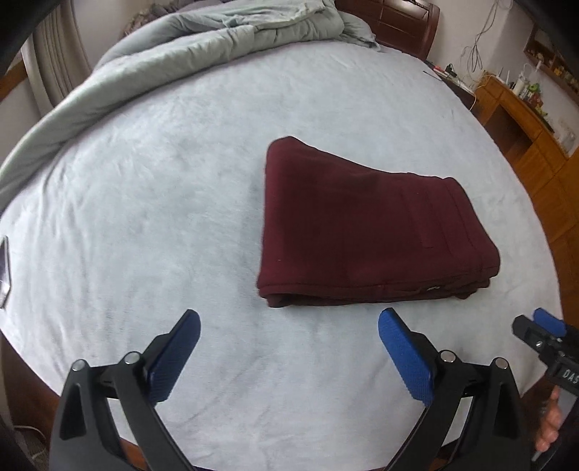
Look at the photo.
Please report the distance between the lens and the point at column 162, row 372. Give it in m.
~0.066 metres
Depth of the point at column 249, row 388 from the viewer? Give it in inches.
~7.4 inches
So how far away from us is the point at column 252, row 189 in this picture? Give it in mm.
~283 millimetres
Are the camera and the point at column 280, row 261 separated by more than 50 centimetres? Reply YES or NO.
NO
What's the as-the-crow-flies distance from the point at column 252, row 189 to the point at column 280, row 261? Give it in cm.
~13.2 centimetres
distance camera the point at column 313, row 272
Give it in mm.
~193 millimetres
